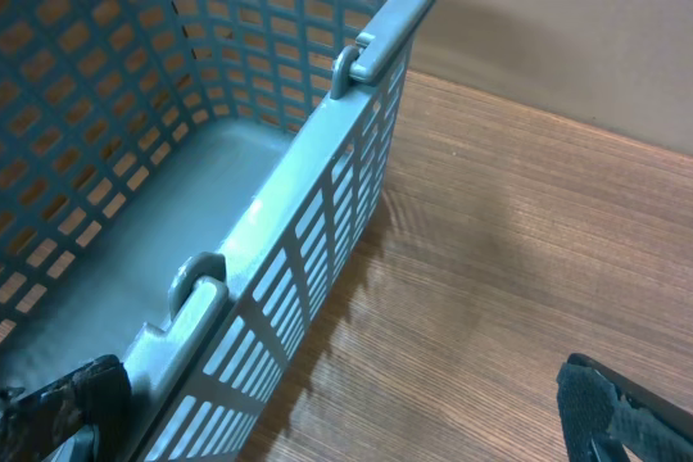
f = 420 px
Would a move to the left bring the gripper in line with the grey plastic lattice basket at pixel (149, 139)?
Yes.

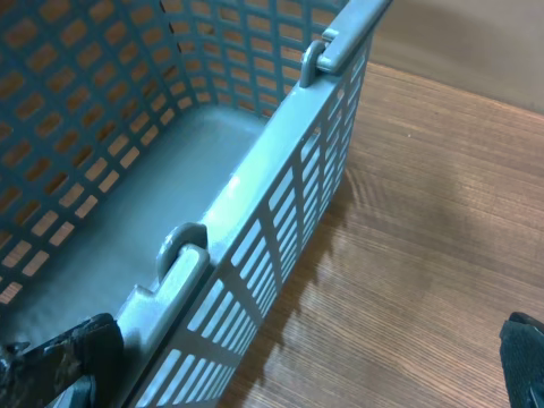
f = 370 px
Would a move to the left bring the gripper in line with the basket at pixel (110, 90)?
Yes.

